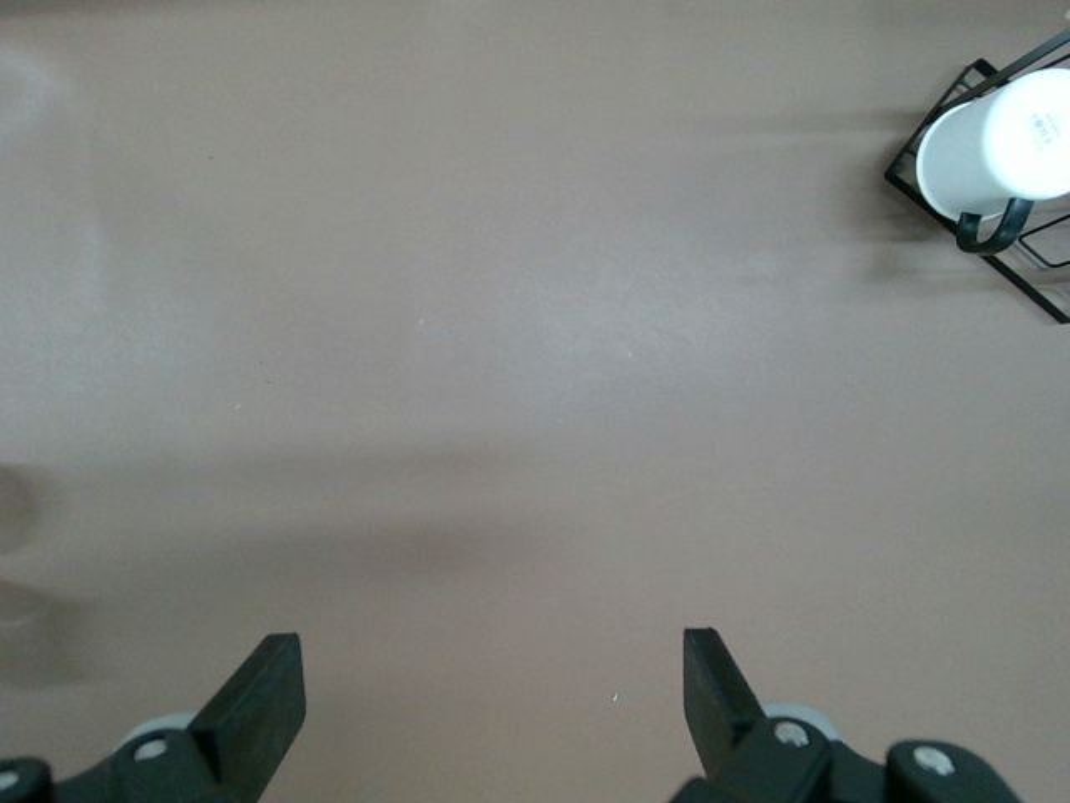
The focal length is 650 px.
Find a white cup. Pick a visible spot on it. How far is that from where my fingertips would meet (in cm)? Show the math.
Where the fingertips would meet: pixel (496, 639), depth ≈ 16.4 cm
White cup: pixel (997, 149), depth ≈ 43.4 cm
Forward = object depth - fingertip depth = 43.4 - 16.4 = 27.0 cm
Right of the fingertips ≈ 32.1 cm
Down from the fingertips ≈ -23.2 cm
Distance = √(forward² + right² + down²) = √(27.0² + 32.1² + (-23.2)²) = 47.9 cm
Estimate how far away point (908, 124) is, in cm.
57.9
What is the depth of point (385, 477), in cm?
59.3
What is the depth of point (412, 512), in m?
0.595
